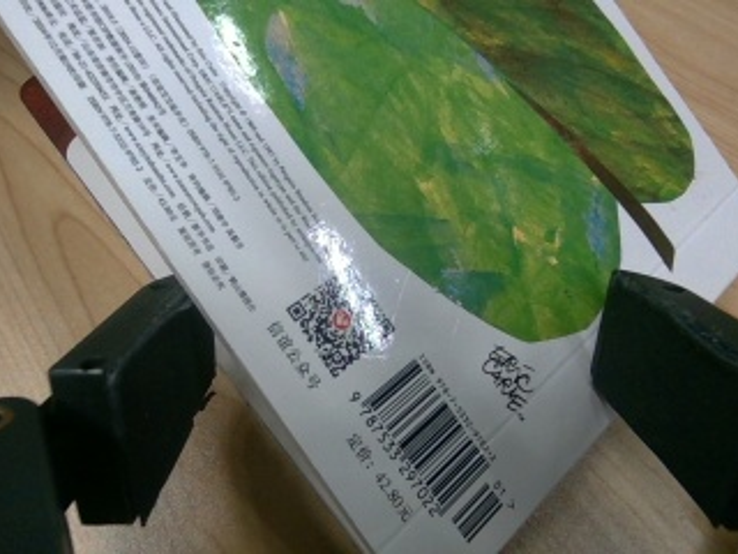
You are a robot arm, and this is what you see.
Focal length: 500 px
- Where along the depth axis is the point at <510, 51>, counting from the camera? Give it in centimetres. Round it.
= 10
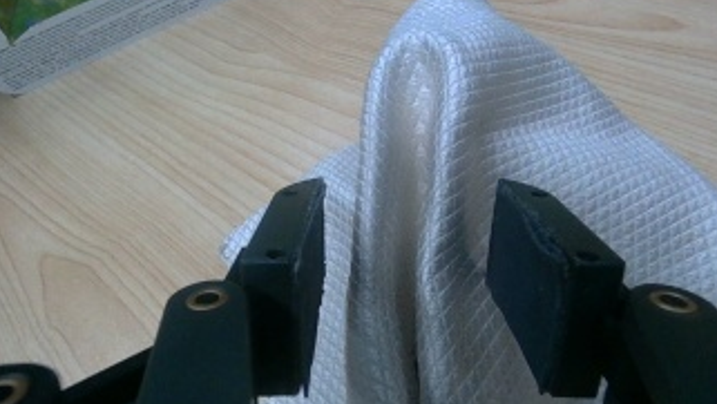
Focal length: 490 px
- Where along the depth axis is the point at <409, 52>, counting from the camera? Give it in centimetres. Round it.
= 11
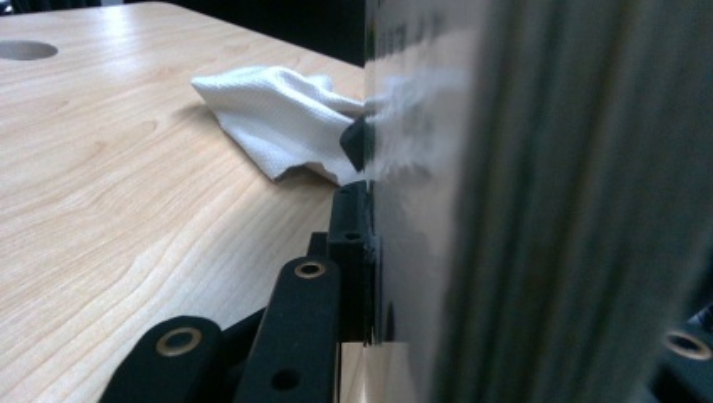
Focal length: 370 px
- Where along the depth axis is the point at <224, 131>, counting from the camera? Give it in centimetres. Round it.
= 28
